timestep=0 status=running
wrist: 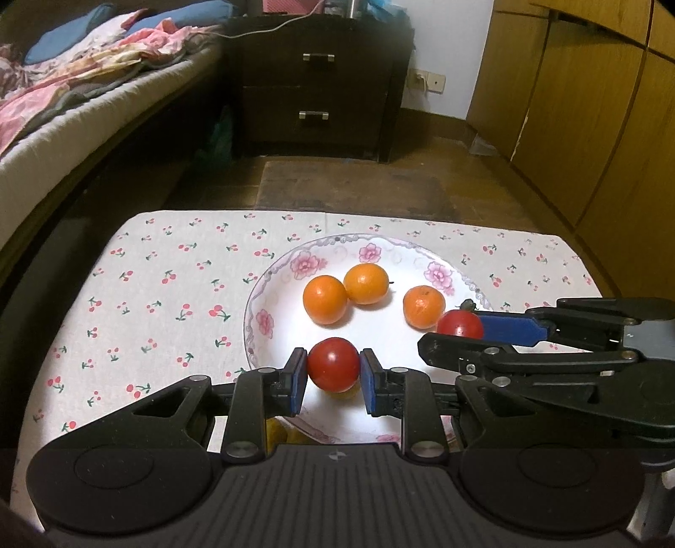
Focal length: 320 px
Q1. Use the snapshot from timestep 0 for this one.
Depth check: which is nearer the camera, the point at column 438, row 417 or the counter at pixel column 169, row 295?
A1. It looks like the point at column 438, row 417 is nearer.

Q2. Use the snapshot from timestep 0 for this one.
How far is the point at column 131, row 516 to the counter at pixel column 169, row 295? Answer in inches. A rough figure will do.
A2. Around 9 inches.

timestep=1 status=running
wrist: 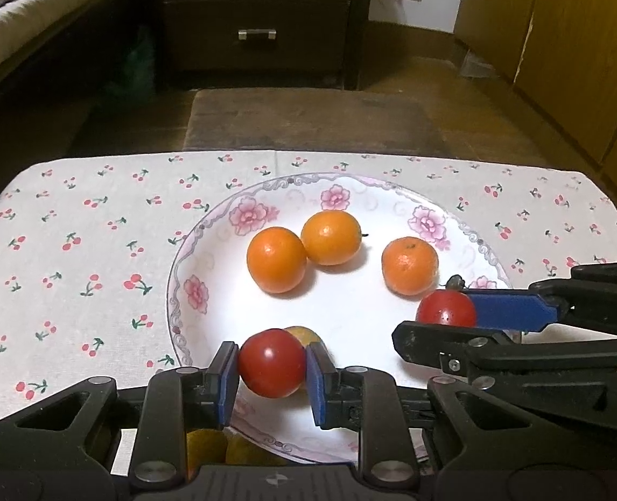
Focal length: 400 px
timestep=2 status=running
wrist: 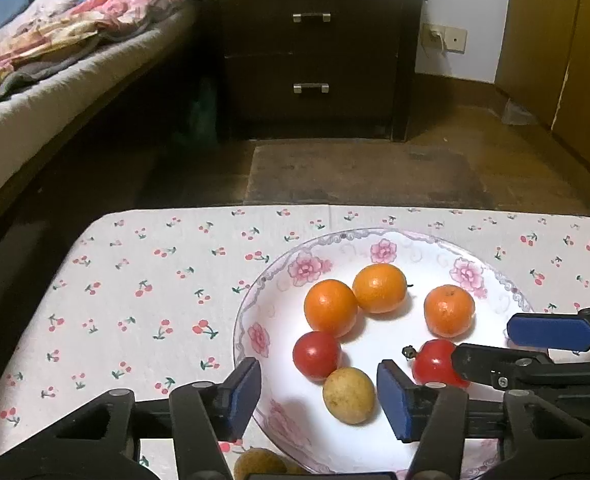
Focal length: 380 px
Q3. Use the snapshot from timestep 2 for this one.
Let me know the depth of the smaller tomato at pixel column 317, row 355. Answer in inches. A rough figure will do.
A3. It's roughly 8 inches from the lens.

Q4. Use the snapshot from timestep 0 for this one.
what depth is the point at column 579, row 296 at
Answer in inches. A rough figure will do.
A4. Roughly 12 inches.

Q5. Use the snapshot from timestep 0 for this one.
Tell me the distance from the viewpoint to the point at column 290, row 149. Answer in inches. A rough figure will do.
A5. That's 38 inches.

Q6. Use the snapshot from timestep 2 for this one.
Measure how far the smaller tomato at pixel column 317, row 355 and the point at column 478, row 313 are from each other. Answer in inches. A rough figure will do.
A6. Around 5 inches.

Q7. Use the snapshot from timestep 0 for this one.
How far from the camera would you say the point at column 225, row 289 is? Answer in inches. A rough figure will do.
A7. Roughly 10 inches from the viewpoint.

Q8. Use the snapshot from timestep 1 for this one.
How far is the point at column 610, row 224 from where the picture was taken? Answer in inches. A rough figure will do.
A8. I'd say 12 inches.

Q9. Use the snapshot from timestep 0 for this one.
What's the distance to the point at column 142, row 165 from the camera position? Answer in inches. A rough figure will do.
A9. About 16 inches.

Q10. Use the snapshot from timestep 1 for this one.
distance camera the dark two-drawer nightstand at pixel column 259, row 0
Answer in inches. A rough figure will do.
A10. Its depth is about 32 inches.

